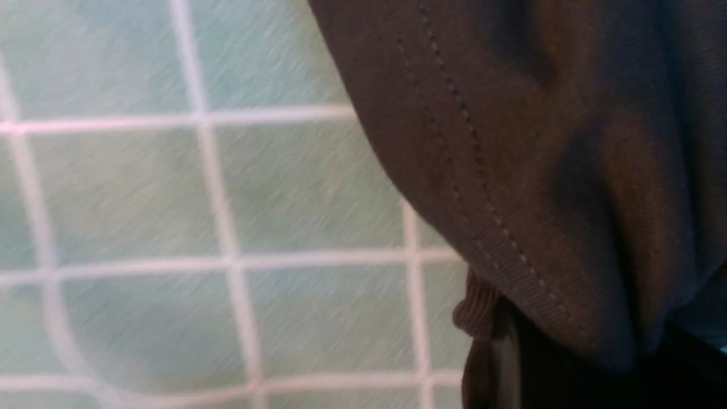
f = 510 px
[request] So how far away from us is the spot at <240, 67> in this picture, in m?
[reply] 0.12 meters
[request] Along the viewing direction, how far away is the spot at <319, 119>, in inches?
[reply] 5 inches
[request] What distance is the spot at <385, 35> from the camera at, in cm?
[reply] 11 centimeters
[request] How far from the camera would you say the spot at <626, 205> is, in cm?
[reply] 9 centimeters
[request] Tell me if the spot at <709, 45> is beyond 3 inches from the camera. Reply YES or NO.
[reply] YES
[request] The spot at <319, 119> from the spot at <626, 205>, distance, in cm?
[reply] 7 centimeters
